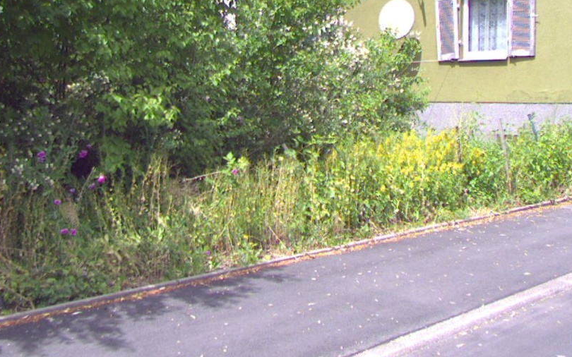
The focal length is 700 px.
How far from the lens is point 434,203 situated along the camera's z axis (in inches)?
344

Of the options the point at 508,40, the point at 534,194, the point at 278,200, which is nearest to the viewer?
the point at 278,200

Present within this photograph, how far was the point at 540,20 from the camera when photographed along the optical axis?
1363 centimetres

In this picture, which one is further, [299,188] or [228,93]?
[228,93]

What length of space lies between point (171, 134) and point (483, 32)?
9818mm

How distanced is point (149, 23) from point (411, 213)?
11.8 feet

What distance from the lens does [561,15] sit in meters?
13.4

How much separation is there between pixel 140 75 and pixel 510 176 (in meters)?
5.47

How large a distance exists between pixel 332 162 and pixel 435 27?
26.2 ft

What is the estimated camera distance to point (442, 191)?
29.2ft

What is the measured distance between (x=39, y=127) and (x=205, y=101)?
2.46m

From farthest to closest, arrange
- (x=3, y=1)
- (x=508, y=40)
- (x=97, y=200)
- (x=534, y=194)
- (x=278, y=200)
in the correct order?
(x=508, y=40), (x=534, y=194), (x=278, y=200), (x=97, y=200), (x=3, y=1)

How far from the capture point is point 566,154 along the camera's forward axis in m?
11.6

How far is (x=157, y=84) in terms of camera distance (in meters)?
6.79

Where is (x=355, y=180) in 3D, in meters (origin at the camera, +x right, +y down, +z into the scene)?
(0.72, 0.01, 7.75)

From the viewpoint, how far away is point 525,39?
13802 millimetres

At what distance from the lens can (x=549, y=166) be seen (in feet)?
36.9

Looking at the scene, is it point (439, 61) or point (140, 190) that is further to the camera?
point (439, 61)

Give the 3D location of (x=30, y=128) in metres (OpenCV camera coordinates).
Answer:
(-2.23, -0.40, 5.87)

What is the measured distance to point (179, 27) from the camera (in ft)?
22.0

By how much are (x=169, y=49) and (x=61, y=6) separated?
50.3 inches

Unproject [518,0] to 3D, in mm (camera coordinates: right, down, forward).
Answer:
(4353, -3271, 13769)

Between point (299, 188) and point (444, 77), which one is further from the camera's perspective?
point (444, 77)
